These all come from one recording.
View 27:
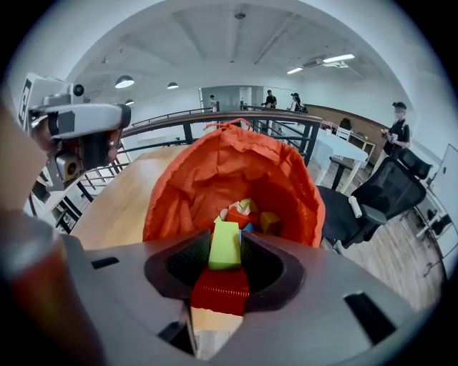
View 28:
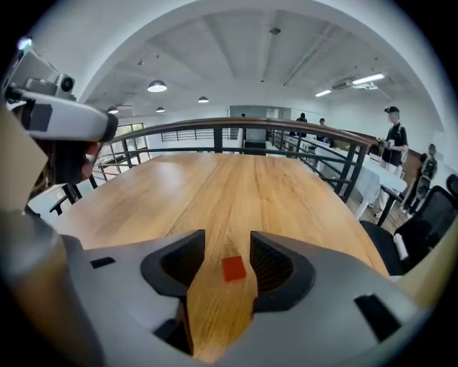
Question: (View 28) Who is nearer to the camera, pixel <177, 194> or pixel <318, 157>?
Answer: Pixel <177, 194>.

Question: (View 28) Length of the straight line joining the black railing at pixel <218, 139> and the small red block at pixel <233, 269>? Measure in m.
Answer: Around 0.83m.

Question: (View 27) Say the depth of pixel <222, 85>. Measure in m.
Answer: Around 4.69m.

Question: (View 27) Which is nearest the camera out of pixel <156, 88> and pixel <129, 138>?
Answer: Pixel <156, 88>.

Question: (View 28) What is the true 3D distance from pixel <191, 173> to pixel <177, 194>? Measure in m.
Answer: Around 0.15m.

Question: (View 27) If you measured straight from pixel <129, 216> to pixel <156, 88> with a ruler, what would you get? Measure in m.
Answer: Around 7.27m.

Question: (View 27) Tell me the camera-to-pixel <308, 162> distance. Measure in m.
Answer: Around 1.09m.

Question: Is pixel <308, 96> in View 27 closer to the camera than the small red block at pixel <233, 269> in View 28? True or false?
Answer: False.

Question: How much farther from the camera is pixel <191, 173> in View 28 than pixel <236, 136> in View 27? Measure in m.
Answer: 0.30m.

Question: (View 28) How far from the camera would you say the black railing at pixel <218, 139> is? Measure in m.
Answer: Around 0.82m.

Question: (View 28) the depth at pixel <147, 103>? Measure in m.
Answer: Around 4.51m.

